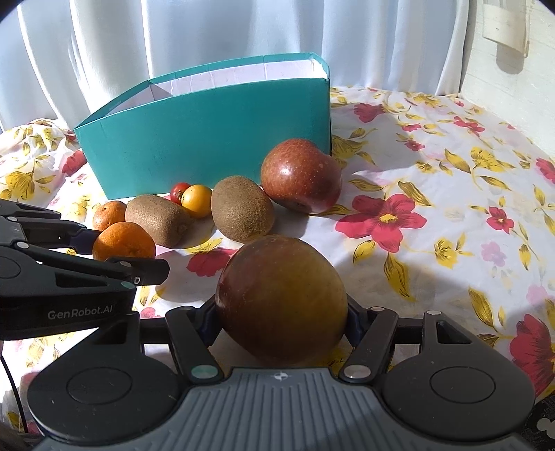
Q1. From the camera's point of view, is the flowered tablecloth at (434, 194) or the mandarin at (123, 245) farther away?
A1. flowered tablecloth

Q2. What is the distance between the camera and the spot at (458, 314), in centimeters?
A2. 15

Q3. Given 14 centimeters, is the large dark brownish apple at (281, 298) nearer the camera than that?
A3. yes

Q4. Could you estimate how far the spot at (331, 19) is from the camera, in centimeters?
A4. 37

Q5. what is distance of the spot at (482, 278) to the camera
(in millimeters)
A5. 161

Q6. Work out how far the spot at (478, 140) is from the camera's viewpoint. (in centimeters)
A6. 32

